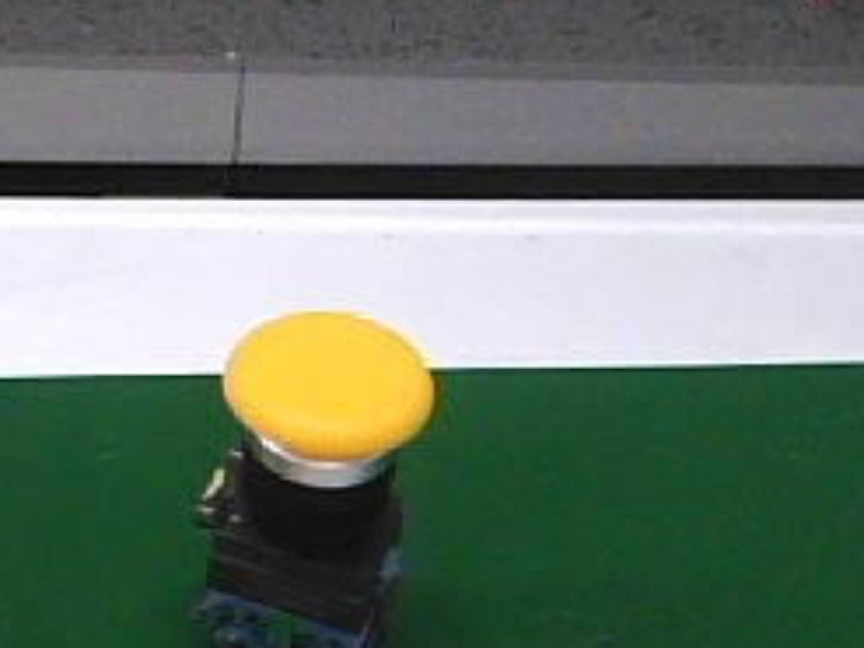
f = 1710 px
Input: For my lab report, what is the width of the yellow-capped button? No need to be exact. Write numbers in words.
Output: four centimetres
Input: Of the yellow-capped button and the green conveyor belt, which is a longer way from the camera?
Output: the green conveyor belt
